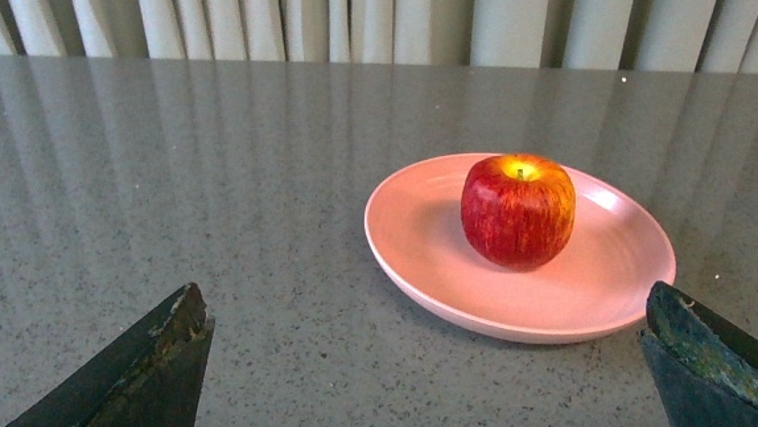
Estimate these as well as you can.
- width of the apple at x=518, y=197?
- Around 0.066 m across.
